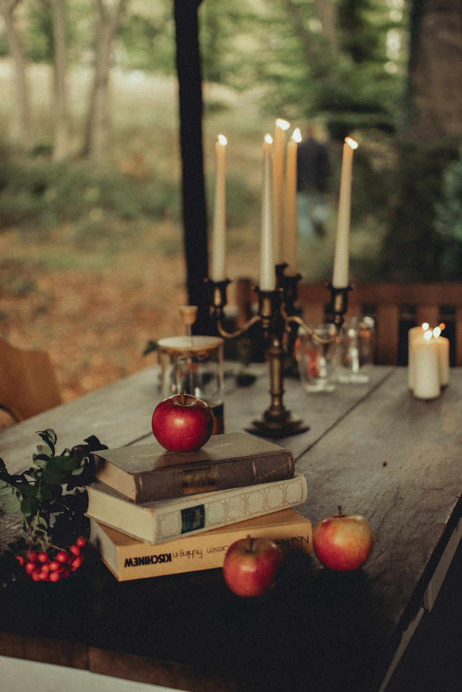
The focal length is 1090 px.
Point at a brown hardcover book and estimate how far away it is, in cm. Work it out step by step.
Position in the image: (194, 545)
Opposite edges: (102, 557), (310, 530)
Apparent size = √((310 − 102)² + (557 − 530)²) = 210 px
Real size ≈ 20.9 cm
Distance = focal length × real size / apparent size = 1090 × 20.9 / 210 = 108.5 cm
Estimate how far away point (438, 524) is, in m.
1.183
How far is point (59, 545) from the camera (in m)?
1.103
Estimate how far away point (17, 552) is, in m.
1.084
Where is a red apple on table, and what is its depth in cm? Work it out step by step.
Position in the image: (343, 541)
Opposite edges: (314, 550), (373, 532)
Apparent size = √((373 − 314)² + (550 − 532)²) = 62 px
Real size ≈ 5.9 cm
Distance = focal length × real size / apparent size = 1090 × 5.9 / 62 = 103.7 cm
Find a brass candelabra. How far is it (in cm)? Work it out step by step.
Position in the image: (277, 340)
Opposite edges: (276, 265), (277, 437)
Apparent size = √((277 − 276)² + (437 − 265)²) = 172 px
Real size ≈ 23.5 cm
Distance = focal length × real size / apparent size = 1090 × 23.5 / 172 = 148.9 cm
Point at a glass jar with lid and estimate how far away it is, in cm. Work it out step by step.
Position in the image: (195, 371)
Opposite edges: (173, 336), (224, 431)
Apparent size = √((224 − 173)² + (431 − 336)²) = 108 px
Real size ≈ 14.8 cm
Distance = focal length × real size / apparent size = 1090 × 14.8 / 108 = 149.4 cm
